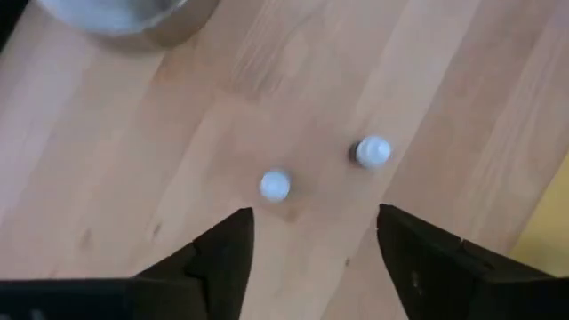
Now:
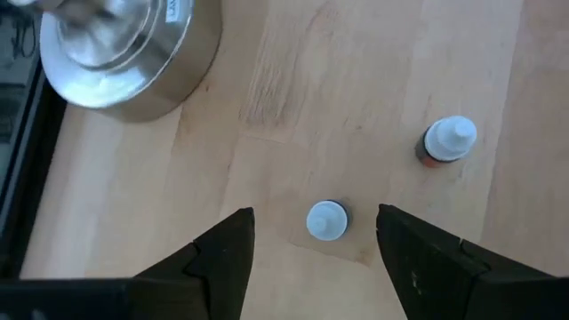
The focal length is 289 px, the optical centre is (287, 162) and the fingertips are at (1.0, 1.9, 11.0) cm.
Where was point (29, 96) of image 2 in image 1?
out of view
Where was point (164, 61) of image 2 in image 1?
[163, 11]
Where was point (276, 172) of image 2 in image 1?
[241, 138]
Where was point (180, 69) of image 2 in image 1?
[176, 23]
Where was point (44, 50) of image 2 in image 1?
out of view
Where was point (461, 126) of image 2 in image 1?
[381, 148]
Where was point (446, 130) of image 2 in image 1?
[371, 148]
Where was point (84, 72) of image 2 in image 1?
out of view
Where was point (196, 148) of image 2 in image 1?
[170, 96]
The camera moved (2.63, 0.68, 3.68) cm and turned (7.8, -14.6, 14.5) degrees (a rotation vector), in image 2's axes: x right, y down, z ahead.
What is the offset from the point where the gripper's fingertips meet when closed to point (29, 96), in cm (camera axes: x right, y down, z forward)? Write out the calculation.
In image 1: out of view, so can't triangulate
Depth by eye: about 21.9 cm
Right of the camera: about -19.8 cm
Down from the camera: about -5.1 cm
Offset = (right, down, depth) - fingertips = (-19.8, -5.1, 21.9) - (1.0, 1.9, 11.0) = (-20.8, -7.0, 10.9) cm
Between the fingers? no
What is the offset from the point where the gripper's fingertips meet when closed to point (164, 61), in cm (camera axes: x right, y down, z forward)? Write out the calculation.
In image 1: (163, 11)
Lens distortion: small
Without the rotation = (163, 11) rotated by (-7.8, 14.6, -14.5) degrees = (222, 90)
Disparity in x = 222 - 164 = 58 px
Pixels from centre = 222 - 287 = -65 px
Depth = (focal length * move right - pixels from centre * move ahead) / disparity = (289 * 2.63 - (-65) * 3.68) / 58 = (760.07 - (-239.2)) / 58 = 999.27 / 58 = 17.2 cm
Right of the camera = (x - centre x) * depth / focal length = (164 - 287) * 17.2 / 289 = -7.3 cm
Down from the camera = (y - centre y) * depth / focal length = (61 - 162) * 17.2 / 289 = -6.0 cm
Offset = (right, down, depth) - fingertips = (-7.3, -6.0, 17.2) - (1.0, 1.9, 11.0) = (-8.3, -7.9, 6.2) cm
Between the fingers? no
